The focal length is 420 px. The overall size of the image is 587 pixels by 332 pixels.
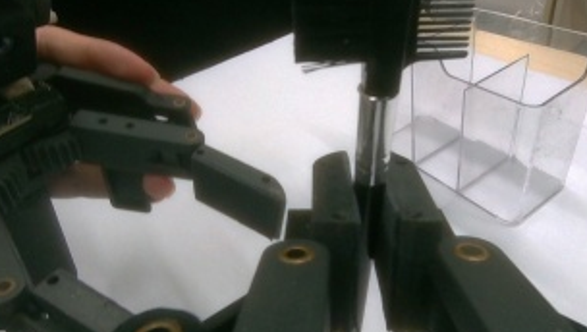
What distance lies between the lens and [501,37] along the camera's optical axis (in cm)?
25.8

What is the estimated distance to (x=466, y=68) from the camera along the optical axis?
11.08 inches

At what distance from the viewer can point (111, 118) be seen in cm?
16.6

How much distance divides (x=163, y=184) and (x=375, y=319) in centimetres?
12.8

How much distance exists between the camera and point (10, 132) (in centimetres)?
15.0

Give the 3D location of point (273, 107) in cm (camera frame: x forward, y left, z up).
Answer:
(40.7, 1.9, 5.7)

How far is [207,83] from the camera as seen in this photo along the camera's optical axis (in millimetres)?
470

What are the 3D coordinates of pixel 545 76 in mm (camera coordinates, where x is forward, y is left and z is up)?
(241, -152, 54)

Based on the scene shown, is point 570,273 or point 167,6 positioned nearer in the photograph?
point 570,273

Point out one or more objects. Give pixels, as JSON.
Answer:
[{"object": "clear box", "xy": [501, 109]}]

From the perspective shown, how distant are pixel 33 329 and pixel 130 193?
0.258ft

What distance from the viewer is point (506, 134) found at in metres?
0.22

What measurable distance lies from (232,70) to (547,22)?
1.57m

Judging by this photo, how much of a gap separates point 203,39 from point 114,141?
55.3 centimetres

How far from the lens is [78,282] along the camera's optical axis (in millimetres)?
116

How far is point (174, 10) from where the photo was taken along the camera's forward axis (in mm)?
640

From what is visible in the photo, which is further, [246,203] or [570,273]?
[570,273]
